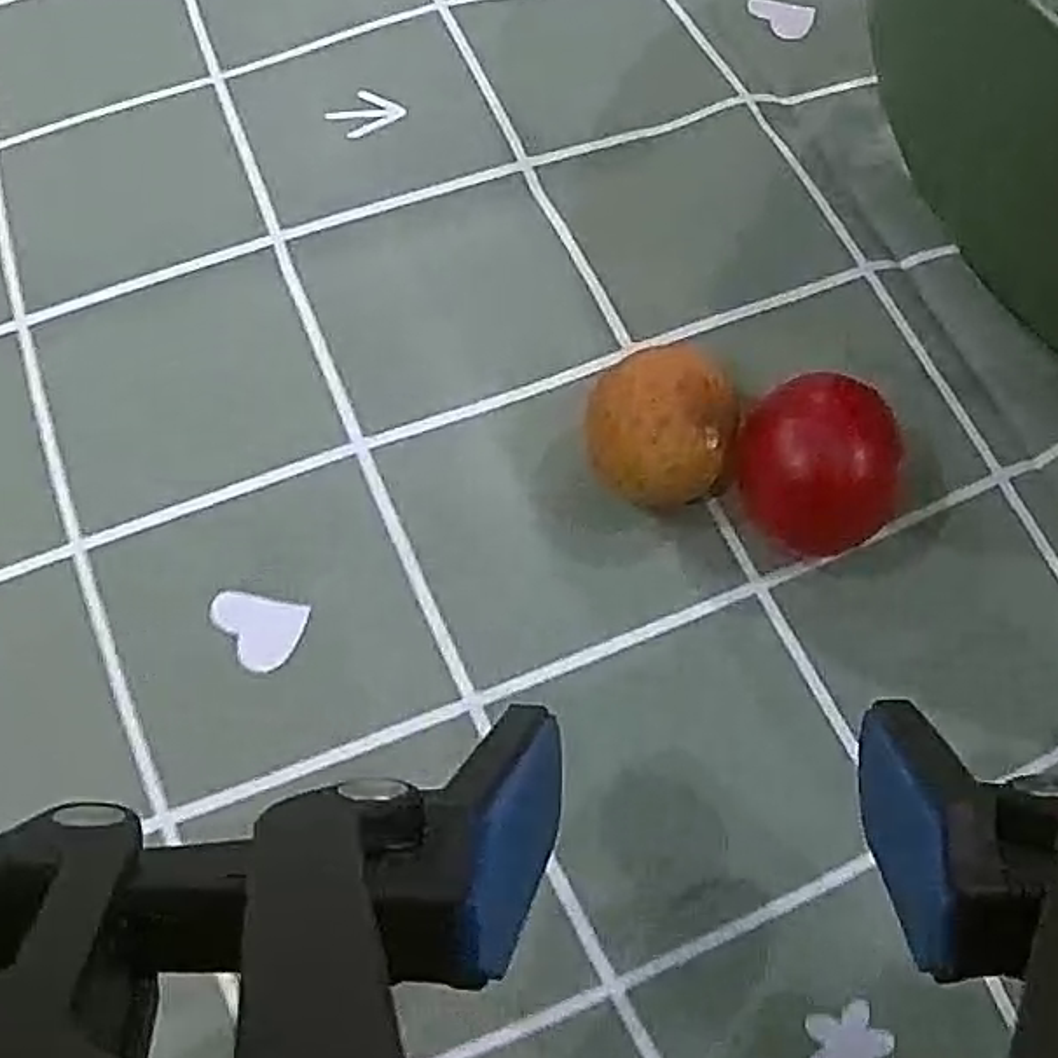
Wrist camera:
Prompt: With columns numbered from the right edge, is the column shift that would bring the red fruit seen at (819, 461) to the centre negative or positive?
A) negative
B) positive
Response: B) positive

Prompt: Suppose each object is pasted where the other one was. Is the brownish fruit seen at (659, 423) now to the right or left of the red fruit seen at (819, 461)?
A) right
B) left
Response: A) right

